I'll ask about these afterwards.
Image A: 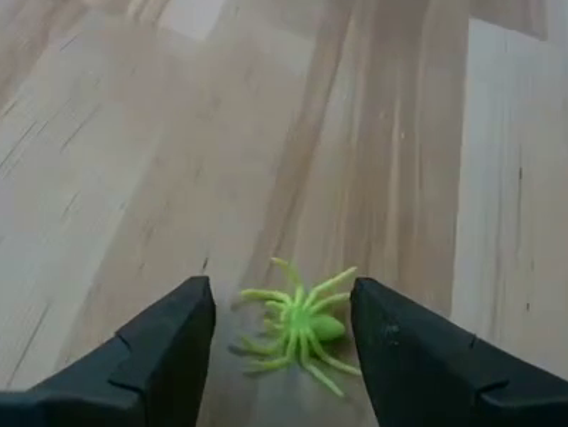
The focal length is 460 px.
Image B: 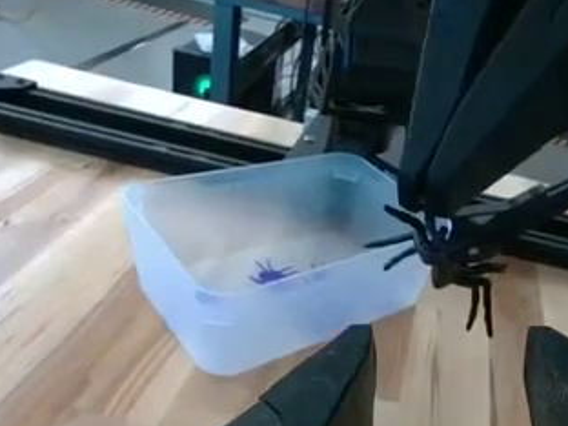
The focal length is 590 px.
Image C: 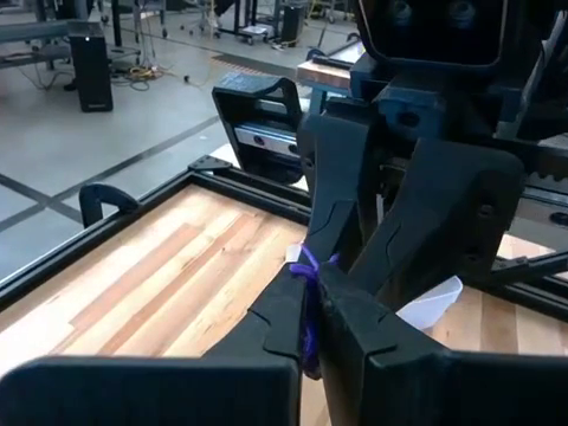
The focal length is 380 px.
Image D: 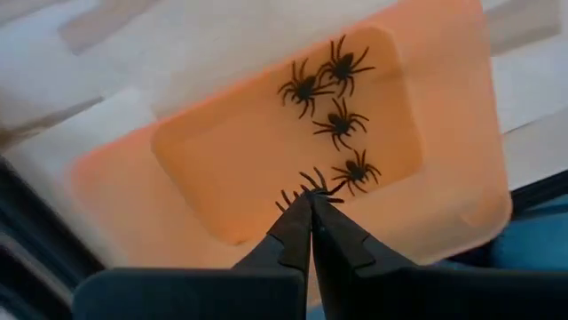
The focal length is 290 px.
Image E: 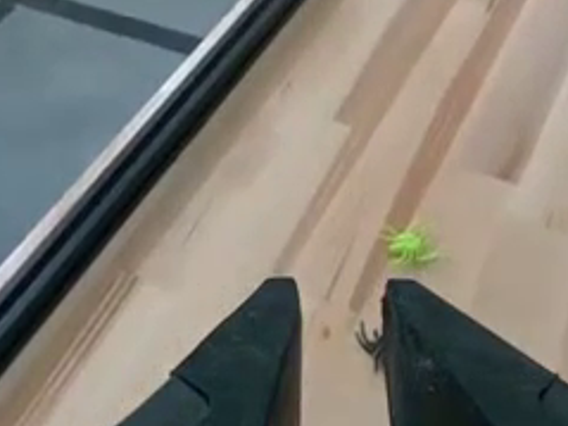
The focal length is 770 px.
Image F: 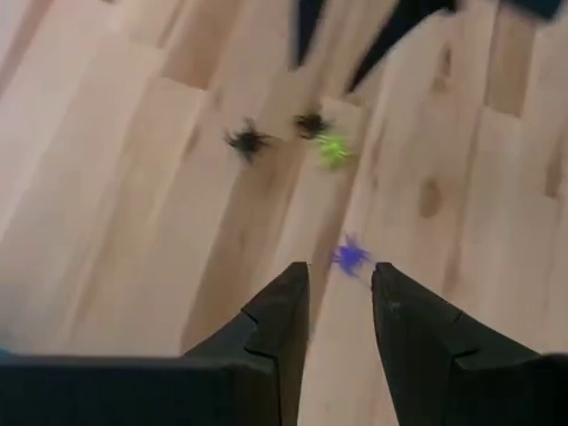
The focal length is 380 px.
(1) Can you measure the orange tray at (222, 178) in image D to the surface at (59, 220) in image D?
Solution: About 0.127m.
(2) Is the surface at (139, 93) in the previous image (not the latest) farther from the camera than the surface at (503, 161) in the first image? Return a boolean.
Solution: True
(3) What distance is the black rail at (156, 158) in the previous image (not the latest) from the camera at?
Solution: About 0.443m.
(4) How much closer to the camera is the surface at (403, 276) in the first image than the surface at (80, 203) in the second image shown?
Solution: 0.375m.
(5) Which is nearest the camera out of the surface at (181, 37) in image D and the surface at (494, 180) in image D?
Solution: The surface at (181, 37) in image D.
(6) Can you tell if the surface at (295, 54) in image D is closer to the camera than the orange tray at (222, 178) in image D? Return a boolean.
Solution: True
